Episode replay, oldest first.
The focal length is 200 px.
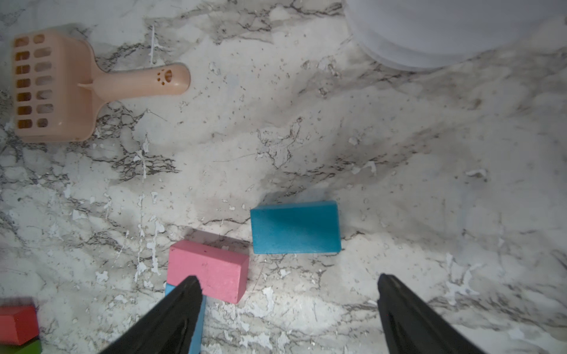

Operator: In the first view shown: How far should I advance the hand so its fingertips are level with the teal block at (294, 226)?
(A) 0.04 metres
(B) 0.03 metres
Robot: (A) 0.04 metres
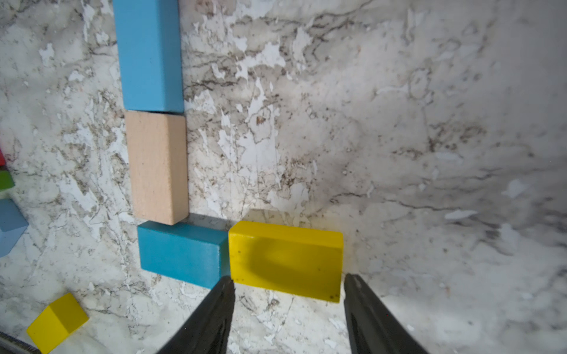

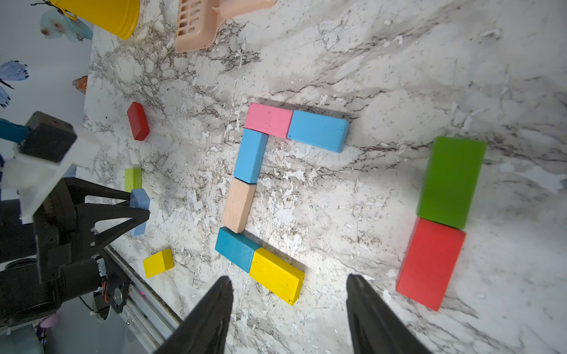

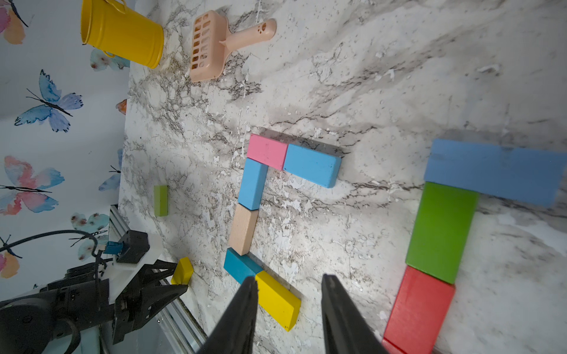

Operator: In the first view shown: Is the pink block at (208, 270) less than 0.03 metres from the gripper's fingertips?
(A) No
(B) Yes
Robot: (A) No
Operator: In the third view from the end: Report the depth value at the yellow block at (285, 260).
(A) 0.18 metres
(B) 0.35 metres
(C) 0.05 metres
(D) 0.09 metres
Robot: (D) 0.09 metres
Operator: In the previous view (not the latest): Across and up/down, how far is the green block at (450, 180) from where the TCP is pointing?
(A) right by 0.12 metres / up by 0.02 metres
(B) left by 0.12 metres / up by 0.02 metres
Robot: (A) right by 0.12 metres / up by 0.02 metres
